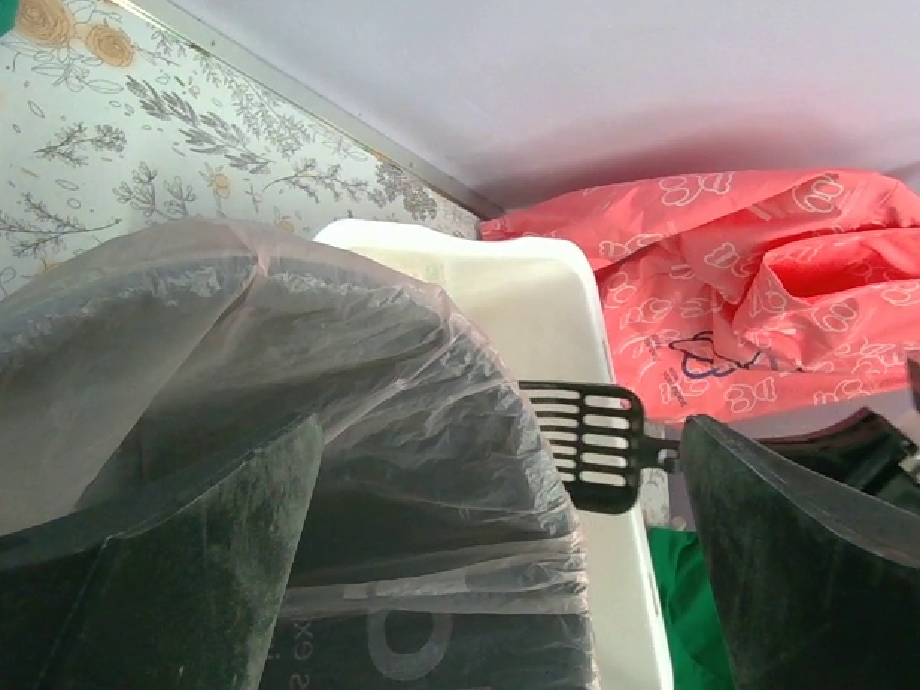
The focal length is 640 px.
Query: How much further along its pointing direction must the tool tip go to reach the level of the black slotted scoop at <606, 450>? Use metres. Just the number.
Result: 0.166
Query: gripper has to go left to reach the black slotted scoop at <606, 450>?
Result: No
